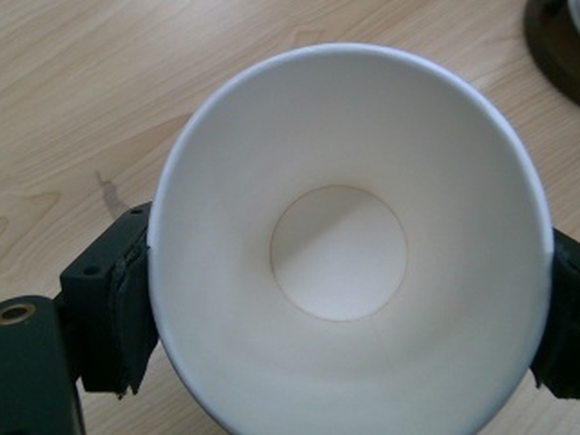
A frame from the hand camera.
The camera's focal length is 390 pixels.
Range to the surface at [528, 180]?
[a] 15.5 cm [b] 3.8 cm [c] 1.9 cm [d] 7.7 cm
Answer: d
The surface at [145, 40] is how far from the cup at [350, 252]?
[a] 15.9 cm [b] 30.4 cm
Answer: a
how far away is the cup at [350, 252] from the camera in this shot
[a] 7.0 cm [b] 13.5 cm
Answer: b
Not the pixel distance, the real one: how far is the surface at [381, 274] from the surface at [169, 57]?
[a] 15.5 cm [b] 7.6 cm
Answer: a
